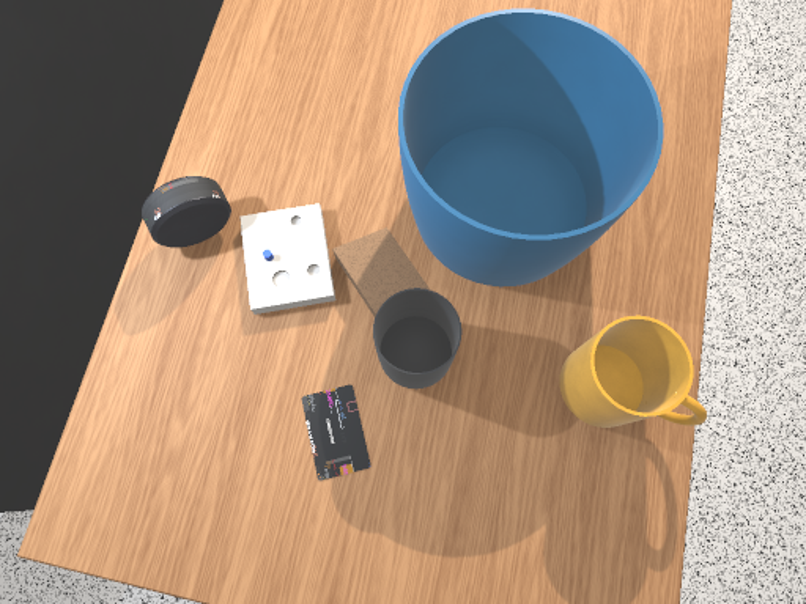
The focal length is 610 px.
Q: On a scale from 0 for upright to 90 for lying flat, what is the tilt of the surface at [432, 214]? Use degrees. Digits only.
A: 3
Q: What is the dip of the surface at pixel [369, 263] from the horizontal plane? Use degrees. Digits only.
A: 23
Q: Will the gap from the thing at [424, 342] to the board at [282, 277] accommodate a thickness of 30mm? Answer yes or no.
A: yes
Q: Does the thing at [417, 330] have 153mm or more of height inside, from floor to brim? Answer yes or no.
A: no
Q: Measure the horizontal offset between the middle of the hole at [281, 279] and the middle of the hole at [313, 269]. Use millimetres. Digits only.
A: 35
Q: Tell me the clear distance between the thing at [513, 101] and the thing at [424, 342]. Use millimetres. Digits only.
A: 45
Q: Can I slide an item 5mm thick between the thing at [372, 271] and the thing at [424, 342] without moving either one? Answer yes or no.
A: yes
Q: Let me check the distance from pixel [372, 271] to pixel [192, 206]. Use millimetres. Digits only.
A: 191
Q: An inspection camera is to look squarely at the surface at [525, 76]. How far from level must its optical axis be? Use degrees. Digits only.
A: 5
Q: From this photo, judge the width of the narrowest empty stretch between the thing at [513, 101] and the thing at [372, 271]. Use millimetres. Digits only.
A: 24
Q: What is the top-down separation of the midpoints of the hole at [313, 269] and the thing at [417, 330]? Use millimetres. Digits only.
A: 137
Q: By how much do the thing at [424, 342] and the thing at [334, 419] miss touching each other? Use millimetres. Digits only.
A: 35
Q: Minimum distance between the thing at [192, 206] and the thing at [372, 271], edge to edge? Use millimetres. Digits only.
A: 117
